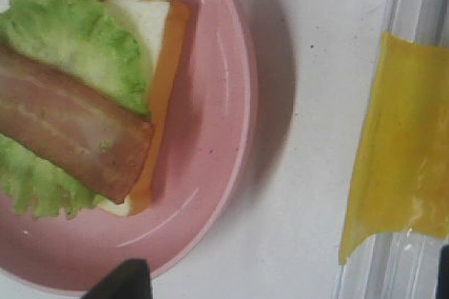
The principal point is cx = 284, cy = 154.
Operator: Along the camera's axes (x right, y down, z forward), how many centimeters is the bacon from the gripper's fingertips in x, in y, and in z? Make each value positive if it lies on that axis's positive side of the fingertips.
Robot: -12.5, -5.5, 15.0
